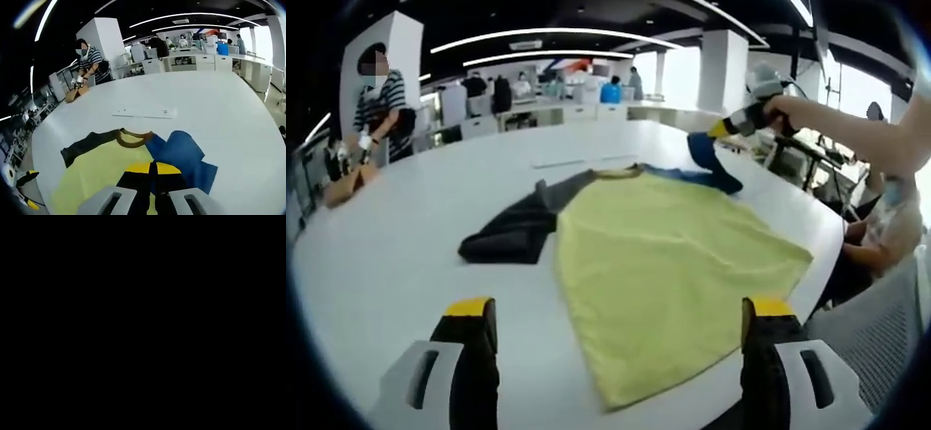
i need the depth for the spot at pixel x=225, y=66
57.4 inches

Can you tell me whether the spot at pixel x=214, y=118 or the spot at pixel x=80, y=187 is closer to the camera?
The spot at pixel x=80, y=187

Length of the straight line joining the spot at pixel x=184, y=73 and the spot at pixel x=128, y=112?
21.4 inches

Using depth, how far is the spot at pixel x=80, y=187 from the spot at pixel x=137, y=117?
13.4 inches

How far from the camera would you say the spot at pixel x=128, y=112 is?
18.6 inches

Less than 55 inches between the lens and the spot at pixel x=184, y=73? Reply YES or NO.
YES

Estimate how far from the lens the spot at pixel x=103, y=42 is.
91.0 inches

